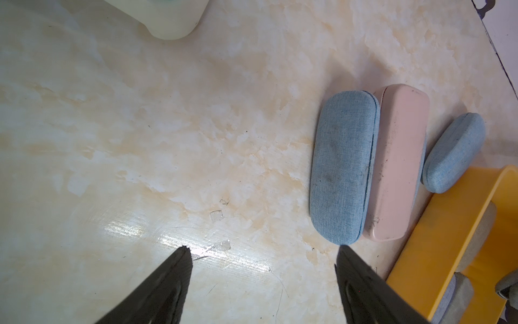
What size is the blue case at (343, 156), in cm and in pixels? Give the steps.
Actual size ≈ 15.2 cm
Edge pixels: (332, 242), (352, 91)
Size in pixels = √((352 - 332)² + (242 - 91)²) = 152 px
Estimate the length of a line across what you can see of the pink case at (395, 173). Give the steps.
Actual size ≈ 15.7 cm
Edge pixels: (391, 239), (402, 84)
Size in pixels = √((402 - 391)² + (239 - 84)²) = 155 px
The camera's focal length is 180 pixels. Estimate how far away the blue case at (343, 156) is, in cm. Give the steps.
Distance from the camera = focal length · actual size / size in pixels = 180 · 15.2 / 152 = 18.0 cm
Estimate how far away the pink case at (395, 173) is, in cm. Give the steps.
Distance from the camera = focal length · actual size / size in pixels = 180 · 15.7 / 155 = 18.2 cm
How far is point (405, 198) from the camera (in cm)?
20.5
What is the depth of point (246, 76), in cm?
18.2
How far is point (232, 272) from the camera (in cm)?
20.2
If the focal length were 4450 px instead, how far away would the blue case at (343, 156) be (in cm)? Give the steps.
Distance from the camera = focal length · actual size / size in pixels = 4450 · 15.2 / 152 = 445.0 cm
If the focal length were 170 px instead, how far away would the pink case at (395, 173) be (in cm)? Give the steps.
Distance from the camera = focal length · actual size / size in pixels = 170 · 15.7 / 155 = 17.2 cm
